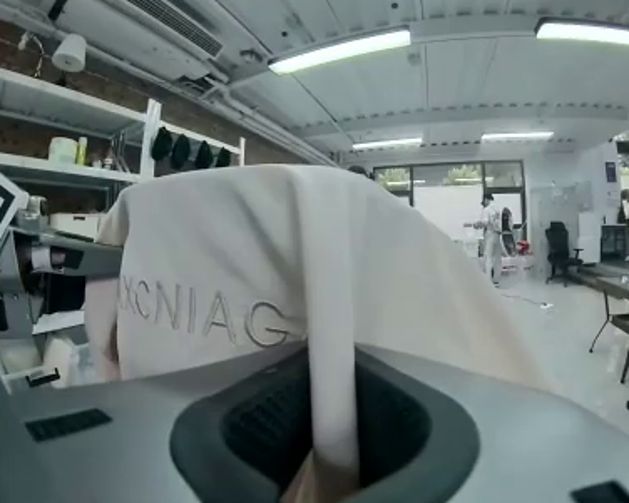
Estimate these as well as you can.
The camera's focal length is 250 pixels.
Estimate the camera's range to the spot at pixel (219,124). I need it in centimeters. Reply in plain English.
The distance from the camera to the spot at pixel (219,124) is 287.0 centimeters.

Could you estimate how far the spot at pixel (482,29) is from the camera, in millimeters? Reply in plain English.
The estimated depth of the spot at pixel (482,29) from the camera is 1303 millimeters.

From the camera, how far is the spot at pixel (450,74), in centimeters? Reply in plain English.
The camera is separated from the spot at pixel (450,74) by 228.6 centimeters.

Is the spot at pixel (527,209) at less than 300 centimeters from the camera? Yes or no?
no

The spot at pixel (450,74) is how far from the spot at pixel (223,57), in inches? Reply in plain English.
The vector from the spot at pixel (223,57) to the spot at pixel (450,74) has a length of 103.6 inches.

